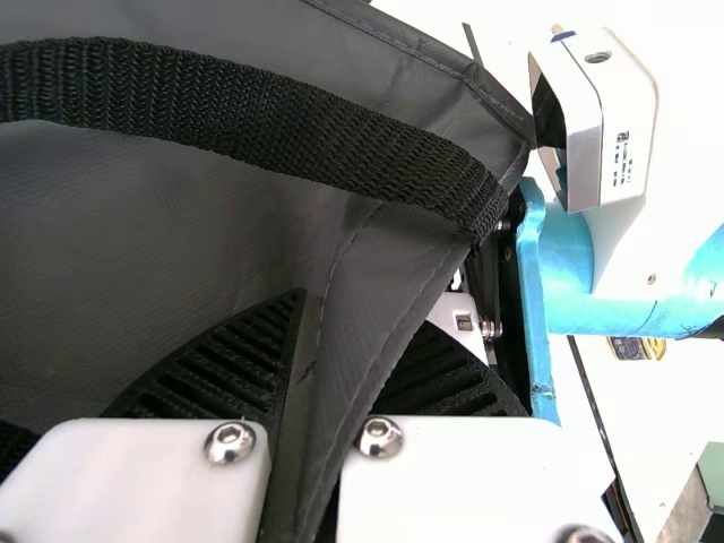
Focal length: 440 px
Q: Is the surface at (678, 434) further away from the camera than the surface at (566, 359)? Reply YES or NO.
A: YES
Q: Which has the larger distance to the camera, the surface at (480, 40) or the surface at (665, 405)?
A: surface at (665, 405)
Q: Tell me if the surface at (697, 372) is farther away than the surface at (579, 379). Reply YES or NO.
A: YES
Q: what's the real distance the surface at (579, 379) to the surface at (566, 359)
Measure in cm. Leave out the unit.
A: 3.4
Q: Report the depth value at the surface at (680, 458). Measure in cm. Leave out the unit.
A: 64.4
